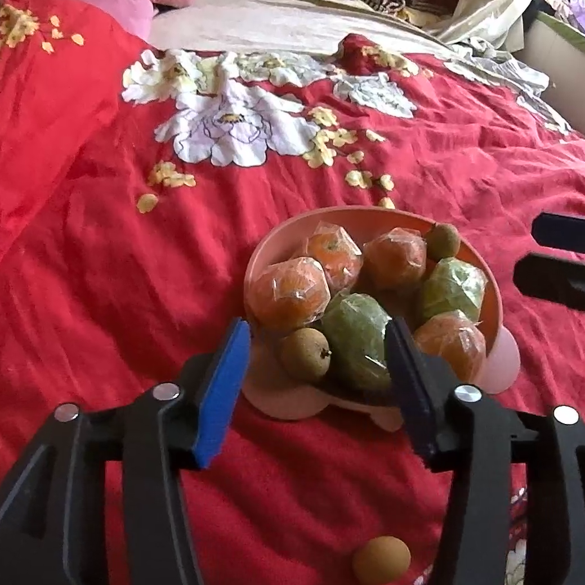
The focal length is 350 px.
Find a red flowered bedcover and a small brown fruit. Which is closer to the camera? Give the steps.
Red flowered bedcover: at (34, 250), depth ≈ 18.3 cm
Small brown fruit: at (306, 354), depth ≈ 14.9 cm
Depths: 14.9 < 18.3
Answer: small brown fruit
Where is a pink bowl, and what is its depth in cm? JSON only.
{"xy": [259, 256], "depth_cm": 19.6}
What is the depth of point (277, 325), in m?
0.16
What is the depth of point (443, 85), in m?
0.46
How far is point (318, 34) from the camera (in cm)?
64.0
